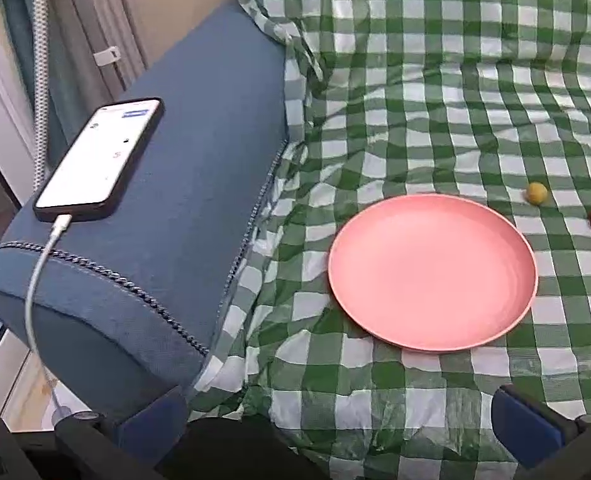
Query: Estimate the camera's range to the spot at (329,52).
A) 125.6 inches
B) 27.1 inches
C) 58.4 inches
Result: B
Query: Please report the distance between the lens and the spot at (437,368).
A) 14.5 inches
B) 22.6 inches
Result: A
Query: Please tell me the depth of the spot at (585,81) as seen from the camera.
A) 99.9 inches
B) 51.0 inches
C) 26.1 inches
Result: C
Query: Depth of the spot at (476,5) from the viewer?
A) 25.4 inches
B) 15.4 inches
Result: A
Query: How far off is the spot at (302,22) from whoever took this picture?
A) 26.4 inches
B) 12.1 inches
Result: A
